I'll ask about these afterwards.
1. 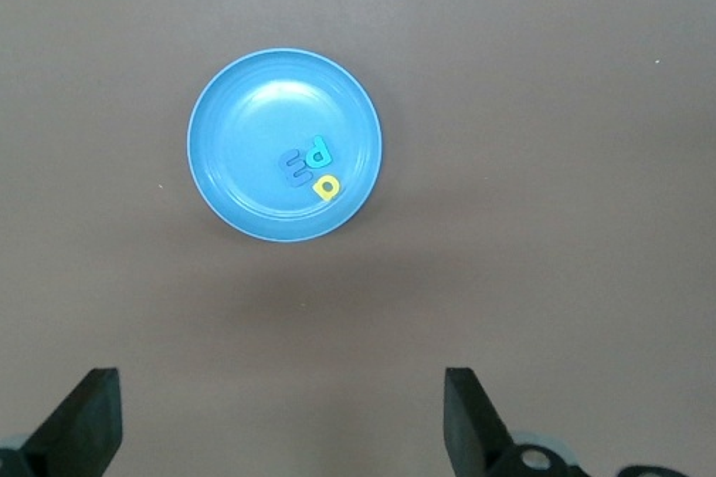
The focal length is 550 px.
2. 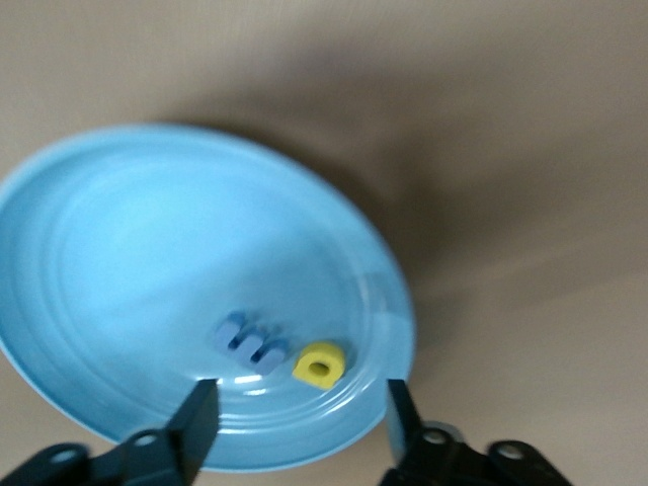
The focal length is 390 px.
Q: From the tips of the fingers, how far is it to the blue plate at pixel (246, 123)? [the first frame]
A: 0.425 meters.
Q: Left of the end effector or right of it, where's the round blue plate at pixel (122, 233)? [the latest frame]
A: Left.
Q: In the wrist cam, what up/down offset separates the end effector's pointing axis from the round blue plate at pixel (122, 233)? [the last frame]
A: Up 0.067 meters.
